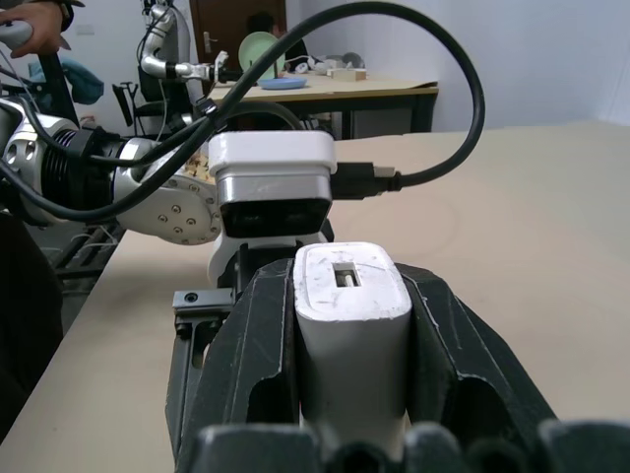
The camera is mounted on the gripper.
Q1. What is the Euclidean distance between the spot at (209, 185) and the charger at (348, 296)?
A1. About 6.9in

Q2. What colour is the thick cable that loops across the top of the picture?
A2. The cable is black.

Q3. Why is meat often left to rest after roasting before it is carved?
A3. Resting helps the meat keep its juices when it is cut.

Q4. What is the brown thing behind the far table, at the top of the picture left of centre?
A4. It is a door.

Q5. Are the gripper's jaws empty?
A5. No, the jaws are holding something white.

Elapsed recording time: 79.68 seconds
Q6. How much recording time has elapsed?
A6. 79.68 seconds of recording time have elapsed.

